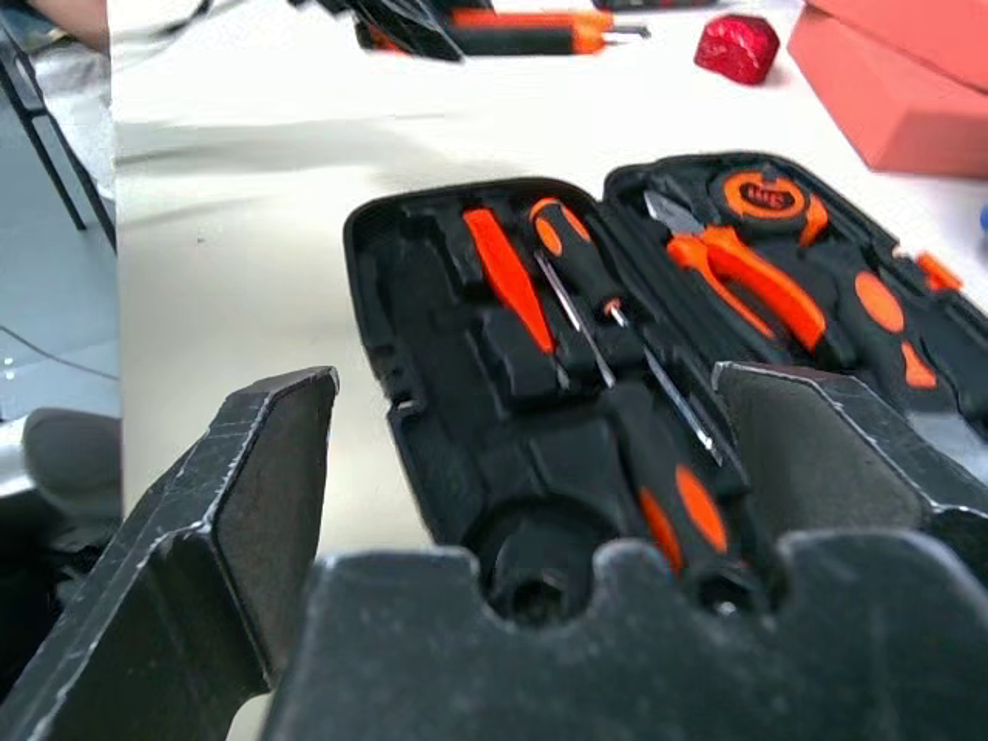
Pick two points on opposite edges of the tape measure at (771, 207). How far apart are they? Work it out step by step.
True size ≈ 6.4 cm
Edges: (720, 175), (816, 235)
Apparent size = √((816 − 720)² + (235 − 175)²) = 113 px
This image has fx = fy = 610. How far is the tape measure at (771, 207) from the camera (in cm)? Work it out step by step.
Distance = focal length × true size / apparent size = 610 × 6.4 / 113 = 34.5 cm
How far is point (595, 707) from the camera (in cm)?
4.0
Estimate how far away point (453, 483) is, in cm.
21.9
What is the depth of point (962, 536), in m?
0.056
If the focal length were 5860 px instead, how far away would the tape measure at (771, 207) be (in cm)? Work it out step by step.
Distance = focal length × true size / apparent size = 5860 × 6.4 / 113 = 331.9 cm
